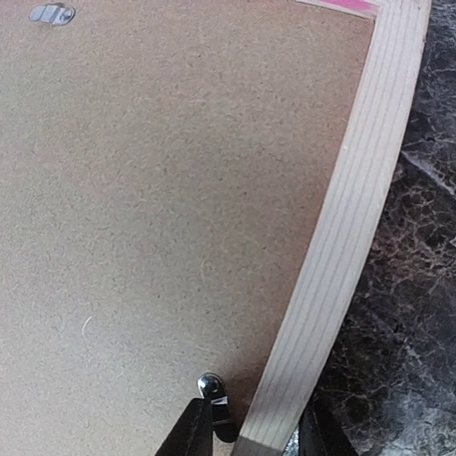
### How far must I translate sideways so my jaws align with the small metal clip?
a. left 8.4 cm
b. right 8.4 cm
a. left 8.4 cm

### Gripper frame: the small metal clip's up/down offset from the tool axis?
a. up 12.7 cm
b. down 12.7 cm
a. up 12.7 cm

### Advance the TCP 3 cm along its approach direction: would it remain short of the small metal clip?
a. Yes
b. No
a. Yes

